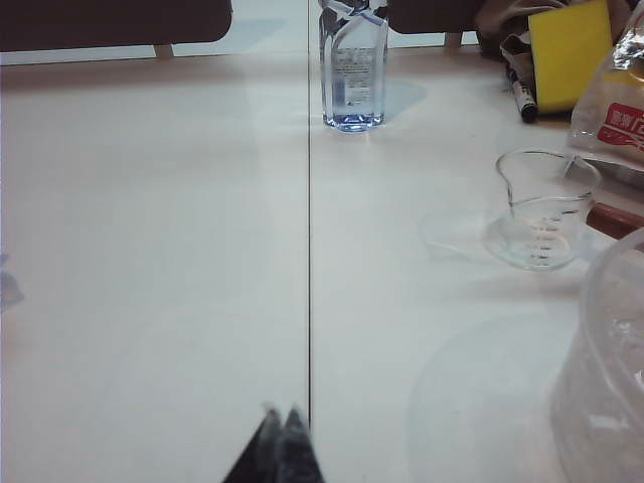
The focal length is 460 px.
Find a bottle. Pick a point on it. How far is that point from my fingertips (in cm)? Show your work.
Where the fingertips would meet: at (284, 418), depth ≈ 9.6 cm
Bottle: at (352, 29), depth ≈ 39.3 cm
Ahead = object depth - fingertip depth = 39.3 - 9.6 = 29.7 cm
Right of the fingertips ≈ 3.0 cm
Down from the fingertips ≈ -21.7 cm
Total distance = sqrt(ahead^2 + right^2 + down^2) = sqrt(29.7^2 + 3.0^2 + (-21.7)^2) = 36.9 cm
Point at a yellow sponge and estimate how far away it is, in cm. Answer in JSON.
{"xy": [571, 40], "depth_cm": 43.6}
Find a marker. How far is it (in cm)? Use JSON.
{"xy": [524, 100], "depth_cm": 45.8}
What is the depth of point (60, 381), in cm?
23.5
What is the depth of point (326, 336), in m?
0.25
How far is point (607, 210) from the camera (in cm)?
26.0
